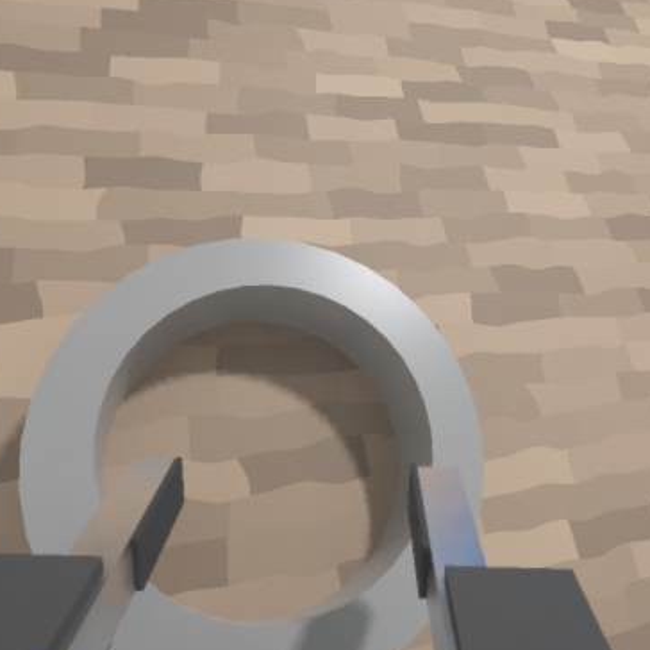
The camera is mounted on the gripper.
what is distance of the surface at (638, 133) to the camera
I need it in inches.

~9.7 inches.

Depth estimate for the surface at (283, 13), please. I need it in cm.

~22.3 centimeters.

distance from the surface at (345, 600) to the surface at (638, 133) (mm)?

~223 millimeters.

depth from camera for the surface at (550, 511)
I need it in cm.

~17.2 centimeters.

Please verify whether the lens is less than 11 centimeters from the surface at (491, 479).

No.

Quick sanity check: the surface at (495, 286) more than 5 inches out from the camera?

Yes.

